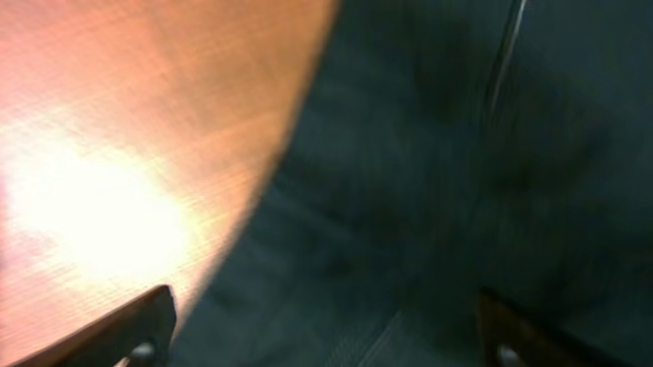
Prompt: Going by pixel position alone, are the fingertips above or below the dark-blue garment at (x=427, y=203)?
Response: Below

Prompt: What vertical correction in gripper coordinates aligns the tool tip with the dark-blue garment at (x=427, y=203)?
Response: Down 0.021 m

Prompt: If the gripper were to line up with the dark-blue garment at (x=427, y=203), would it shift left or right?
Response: Right

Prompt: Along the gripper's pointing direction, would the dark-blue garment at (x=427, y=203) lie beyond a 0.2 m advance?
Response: No

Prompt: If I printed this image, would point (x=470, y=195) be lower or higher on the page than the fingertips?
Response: Higher

